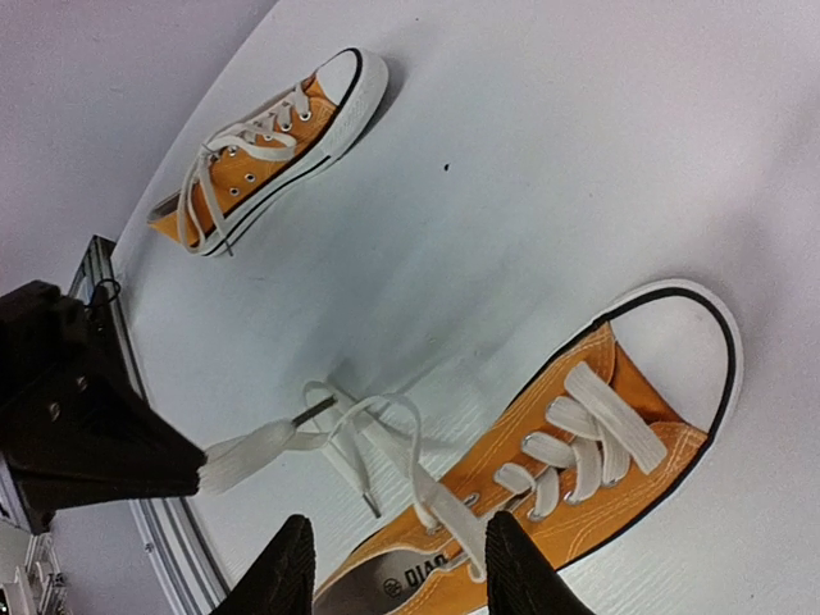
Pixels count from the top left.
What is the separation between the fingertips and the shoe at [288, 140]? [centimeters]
Close to 29.0cm.
